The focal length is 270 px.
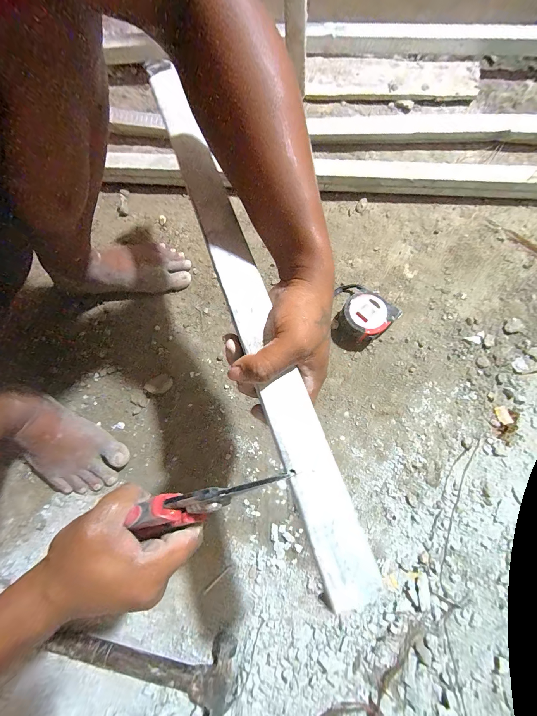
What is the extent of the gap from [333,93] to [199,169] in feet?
1.843

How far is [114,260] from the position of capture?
442 millimetres

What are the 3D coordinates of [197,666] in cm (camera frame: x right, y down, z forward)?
(-8.9, 38.7, 33.2)

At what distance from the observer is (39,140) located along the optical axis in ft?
0.816

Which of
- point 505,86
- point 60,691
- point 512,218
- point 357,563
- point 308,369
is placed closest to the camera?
point 357,563

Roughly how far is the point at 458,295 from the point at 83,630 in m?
0.746

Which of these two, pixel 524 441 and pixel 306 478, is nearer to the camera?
pixel 306 478

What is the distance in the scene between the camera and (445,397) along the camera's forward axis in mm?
417

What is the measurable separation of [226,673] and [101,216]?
29.45 inches

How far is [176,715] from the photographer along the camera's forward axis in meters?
0.321

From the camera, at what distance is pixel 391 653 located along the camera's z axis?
0.335 meters

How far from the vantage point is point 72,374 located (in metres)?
0.449

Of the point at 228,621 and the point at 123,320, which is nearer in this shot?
the point at 228,621

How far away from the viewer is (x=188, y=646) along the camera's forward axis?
341 millimetres

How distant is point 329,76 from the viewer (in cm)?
58.4

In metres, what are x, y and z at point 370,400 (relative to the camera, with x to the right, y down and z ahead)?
(0.160, 0.067, 0.417)

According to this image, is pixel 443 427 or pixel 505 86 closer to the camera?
pixel 443 427

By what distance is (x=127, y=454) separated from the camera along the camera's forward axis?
399mm

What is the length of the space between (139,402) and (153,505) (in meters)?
0.272

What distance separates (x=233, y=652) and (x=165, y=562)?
25.1cm

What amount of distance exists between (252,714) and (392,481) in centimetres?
32.7

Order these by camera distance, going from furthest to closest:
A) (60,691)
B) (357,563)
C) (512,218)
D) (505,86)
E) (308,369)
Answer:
(505,86) → (512,218) → (60,691) → (308,369) → (357,563)

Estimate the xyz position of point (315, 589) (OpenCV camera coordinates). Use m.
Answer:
(0.063, 0.309, 0.355)
